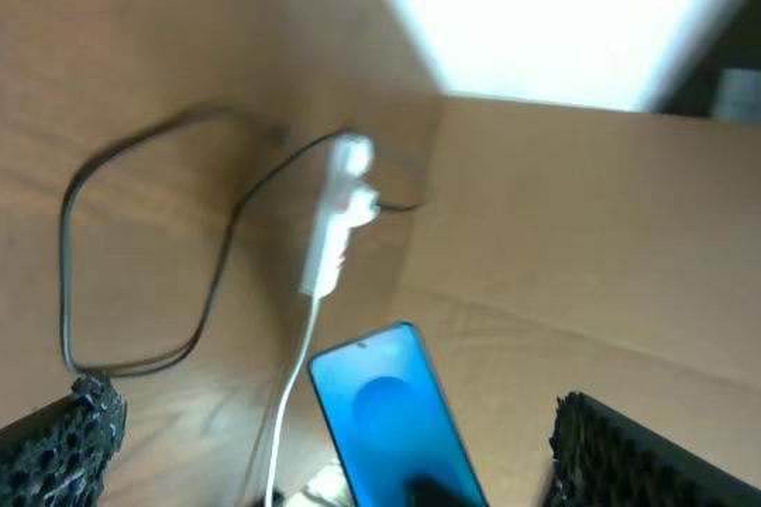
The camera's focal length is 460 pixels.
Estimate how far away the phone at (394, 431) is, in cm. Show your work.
Real size ~ 7.3 cm
Endpoints: (338, 453), (449, 411)
Size in the image = sqrt((449 - 338)**2 + (453 - 411)**2) = 119 px
Depth = focal length * real size / size in the image = 460 * 7.3 / 119 = 28.2 cm
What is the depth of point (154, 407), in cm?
40.8
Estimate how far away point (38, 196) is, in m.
0.269
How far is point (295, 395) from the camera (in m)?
0.672
